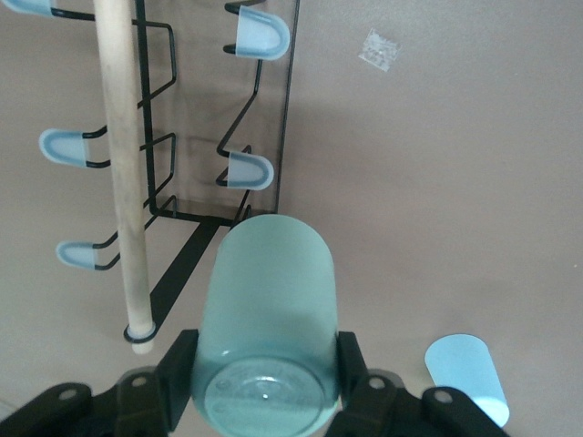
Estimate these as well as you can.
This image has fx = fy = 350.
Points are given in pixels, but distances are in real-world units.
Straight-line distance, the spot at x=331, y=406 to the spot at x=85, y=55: 35 centimetres.
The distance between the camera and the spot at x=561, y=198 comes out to 34 centimetres.
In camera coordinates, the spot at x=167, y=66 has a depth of 31 centimetres.
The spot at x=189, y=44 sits 30 centimetres from the camera.
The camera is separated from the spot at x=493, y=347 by 43 centimetres.
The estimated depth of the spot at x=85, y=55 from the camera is 31 centimetres.
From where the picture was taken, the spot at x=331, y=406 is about 13 centimetres away.
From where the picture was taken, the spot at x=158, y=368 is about 12 centimetres away.
